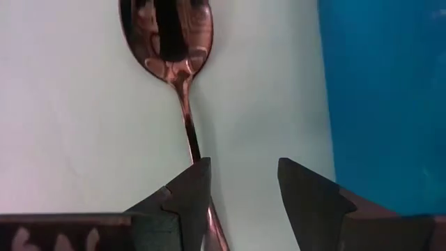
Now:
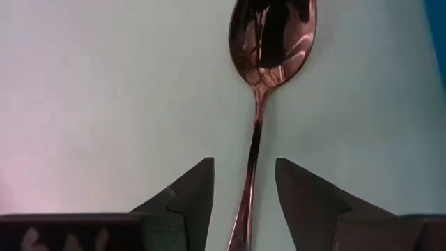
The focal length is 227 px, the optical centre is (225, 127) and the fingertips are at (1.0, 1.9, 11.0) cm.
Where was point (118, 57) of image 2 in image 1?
out of view
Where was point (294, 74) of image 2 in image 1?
[203, 66]
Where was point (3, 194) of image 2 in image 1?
out of view
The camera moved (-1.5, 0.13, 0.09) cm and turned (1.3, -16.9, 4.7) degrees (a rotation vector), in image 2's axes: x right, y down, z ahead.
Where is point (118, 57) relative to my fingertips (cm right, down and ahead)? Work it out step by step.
In image 1: out of view, so can't triangulate
Estimated depth: about 12.5 cm
Right of the camera = (x - centre x) * depth / focal length = (118 - 225) * 12.5 / 227 = -5.9 cm
Down from the camera = (y - centre y) * depth / focal length = (57 - 127) * 12.5 / 227 = -3.9 cm
From the fingertips = (right, down, depth) - fingertips = (-5.9, -3.9, 12.5) - (1.0, 1.9, 11.0) = (-6.9, -5.8, 1.5) cm
Between the fingers? no
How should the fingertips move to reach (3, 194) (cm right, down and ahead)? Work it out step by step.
In image 1: out of view, so can't triangulate
Estimated depth: about 14.4 cm
Right of the camera = (x - centre x) * depth / focal length = (3 - 225) * 14.4 / 227 = -14.1 cm
Down from the camera = (y - centre y) * depth / focal length = (194 - 127) * 14.4 / 227 = 4.3 cm
From the fingertips = (right, down, depth) - fingertips = (-14.1, 4.3, 14.4) - (1.0, 1.9, 11.0) = (-15.1, 2.4, 3.4) cm
Between the fingers? no
